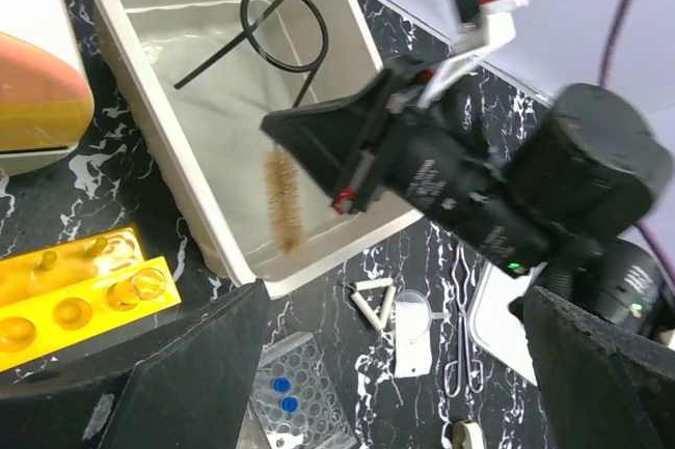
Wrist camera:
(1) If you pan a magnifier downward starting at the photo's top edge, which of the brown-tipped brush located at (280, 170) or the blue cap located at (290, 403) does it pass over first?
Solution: the brown-tipped brush
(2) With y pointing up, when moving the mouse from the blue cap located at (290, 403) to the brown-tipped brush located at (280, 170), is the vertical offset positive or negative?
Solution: positive
